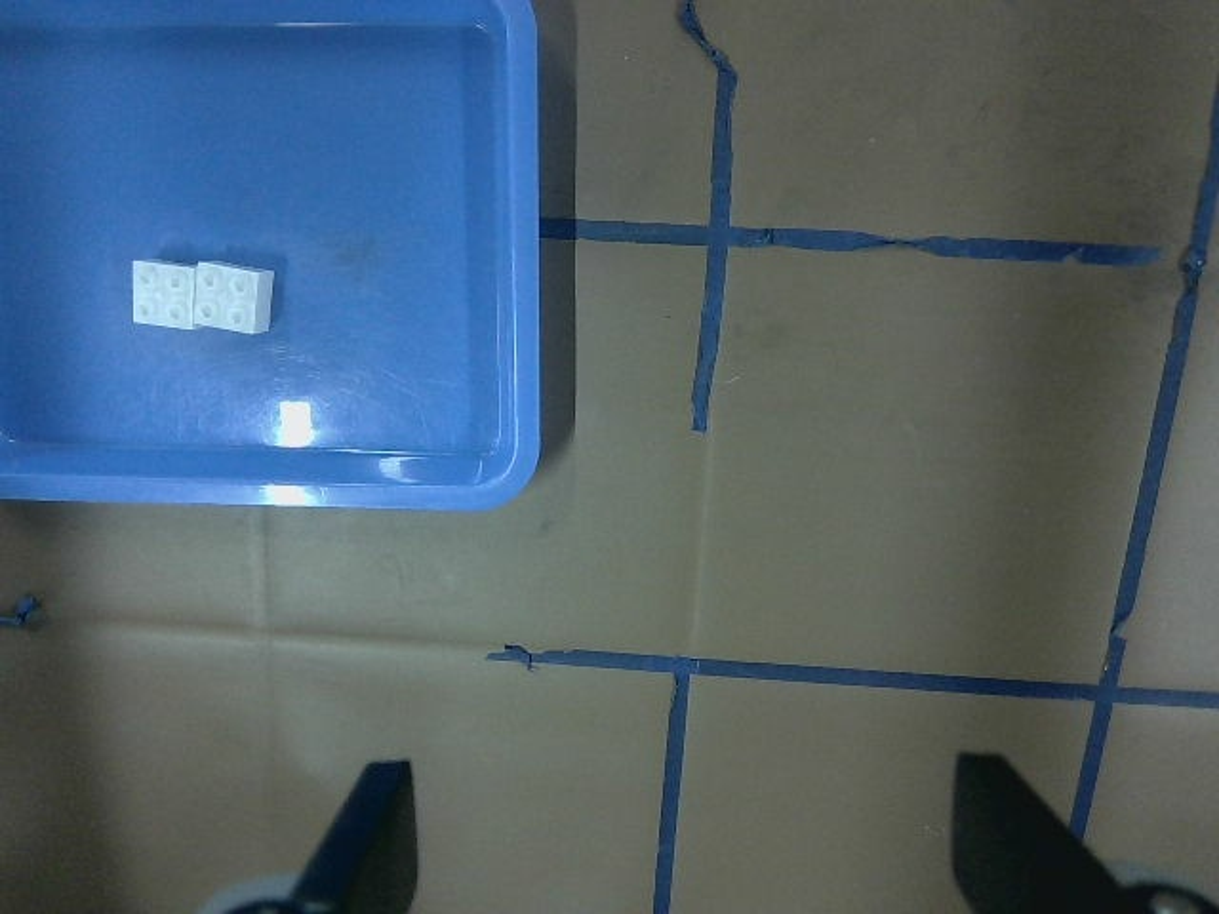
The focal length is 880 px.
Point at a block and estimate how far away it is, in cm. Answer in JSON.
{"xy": [231, 294], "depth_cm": 44.9}
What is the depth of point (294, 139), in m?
0.448
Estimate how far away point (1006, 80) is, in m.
0.423
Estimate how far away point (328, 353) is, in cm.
47.4
